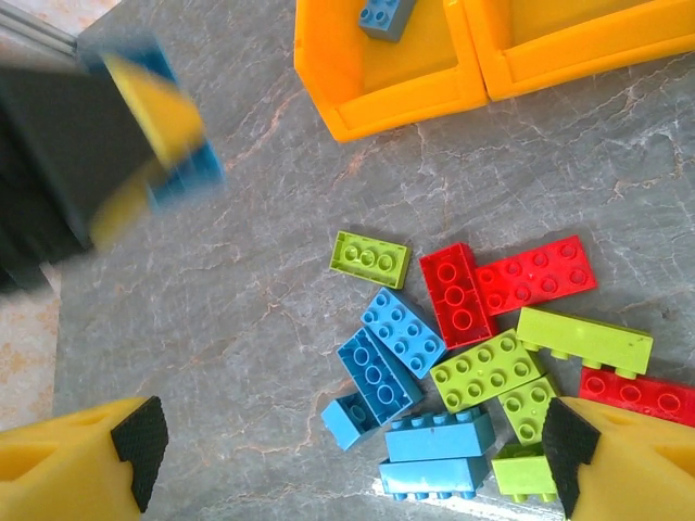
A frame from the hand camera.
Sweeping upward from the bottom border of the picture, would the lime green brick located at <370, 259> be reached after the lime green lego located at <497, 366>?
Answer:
Yes
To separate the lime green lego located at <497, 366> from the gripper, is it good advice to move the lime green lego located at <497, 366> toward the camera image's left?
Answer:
No
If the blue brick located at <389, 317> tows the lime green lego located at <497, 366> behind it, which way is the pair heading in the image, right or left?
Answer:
Left
